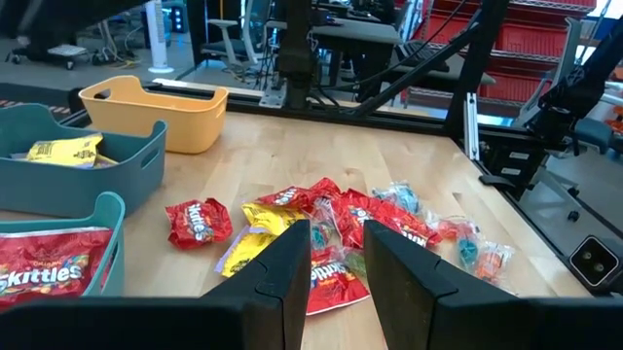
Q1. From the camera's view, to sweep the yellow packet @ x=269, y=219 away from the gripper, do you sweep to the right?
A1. no

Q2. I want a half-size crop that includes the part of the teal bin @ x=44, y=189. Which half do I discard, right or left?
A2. right

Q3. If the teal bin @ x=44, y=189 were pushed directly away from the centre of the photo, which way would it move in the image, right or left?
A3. left

